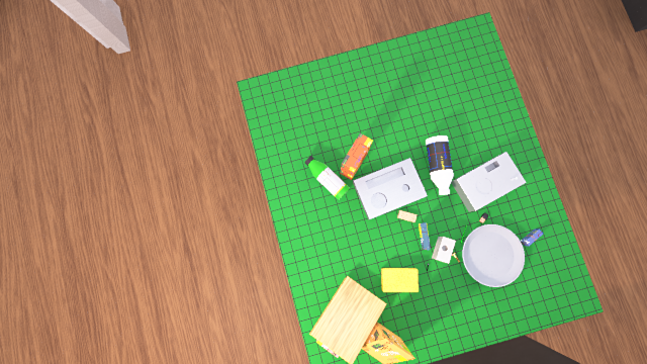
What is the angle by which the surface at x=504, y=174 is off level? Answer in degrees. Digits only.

1

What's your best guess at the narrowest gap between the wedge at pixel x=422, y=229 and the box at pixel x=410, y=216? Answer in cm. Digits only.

1.2

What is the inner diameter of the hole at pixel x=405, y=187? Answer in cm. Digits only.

2.2

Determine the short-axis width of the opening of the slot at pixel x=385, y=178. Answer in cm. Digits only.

2.5

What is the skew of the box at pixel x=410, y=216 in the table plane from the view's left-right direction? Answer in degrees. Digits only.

15

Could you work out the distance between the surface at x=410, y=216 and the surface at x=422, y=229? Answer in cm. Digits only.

5.0

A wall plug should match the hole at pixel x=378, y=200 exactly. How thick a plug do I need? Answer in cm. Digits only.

4.7

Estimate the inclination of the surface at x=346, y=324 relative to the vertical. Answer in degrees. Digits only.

74

